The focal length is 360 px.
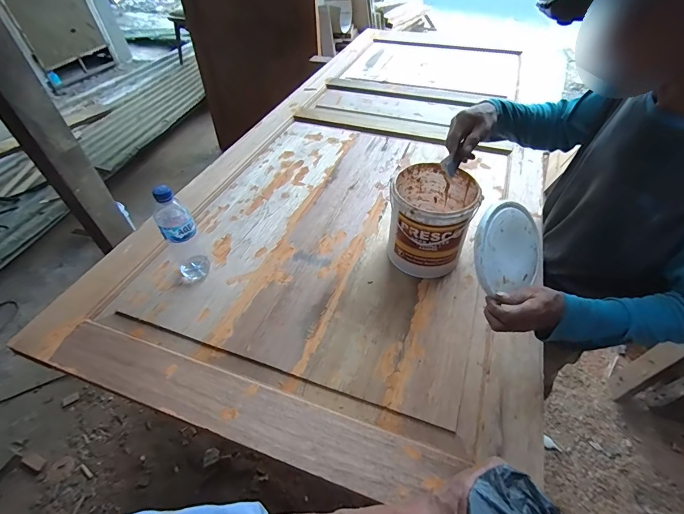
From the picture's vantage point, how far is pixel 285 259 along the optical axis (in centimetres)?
86.5

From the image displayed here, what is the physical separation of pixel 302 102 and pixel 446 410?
51.20 inches

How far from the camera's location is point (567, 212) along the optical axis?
29.06 inches

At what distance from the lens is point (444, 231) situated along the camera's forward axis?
71.2 cm

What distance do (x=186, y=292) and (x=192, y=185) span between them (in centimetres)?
38.9

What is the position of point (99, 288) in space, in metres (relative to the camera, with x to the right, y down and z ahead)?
(-0.524, 0.068, 0.786)

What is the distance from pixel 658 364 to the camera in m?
1.306

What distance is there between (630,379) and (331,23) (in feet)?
8.833

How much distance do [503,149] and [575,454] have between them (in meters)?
1.168

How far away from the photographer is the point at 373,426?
23.76 inches

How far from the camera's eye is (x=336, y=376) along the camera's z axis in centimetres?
66.2

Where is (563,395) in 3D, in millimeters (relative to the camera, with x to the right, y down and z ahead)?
(923, 575, 1451)

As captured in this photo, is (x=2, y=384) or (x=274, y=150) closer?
(x=274, y=150)

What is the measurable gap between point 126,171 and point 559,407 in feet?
9.488

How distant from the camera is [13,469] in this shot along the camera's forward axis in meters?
1.336

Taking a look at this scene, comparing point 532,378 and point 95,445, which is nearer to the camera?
point 532,378

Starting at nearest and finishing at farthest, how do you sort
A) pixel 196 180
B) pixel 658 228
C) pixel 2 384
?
1. pixel 658 228
2. pixel 196 180
3. pixel 2 384

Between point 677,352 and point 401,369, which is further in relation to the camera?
point 677,352

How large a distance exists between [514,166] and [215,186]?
36.21 inches

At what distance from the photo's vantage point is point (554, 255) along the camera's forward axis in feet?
2.567

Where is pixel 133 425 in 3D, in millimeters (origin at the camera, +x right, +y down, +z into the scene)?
(-821, 662, 1431)

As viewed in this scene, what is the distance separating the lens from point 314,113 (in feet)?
4.634

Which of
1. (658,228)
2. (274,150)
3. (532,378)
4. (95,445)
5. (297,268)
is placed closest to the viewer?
(658,228)
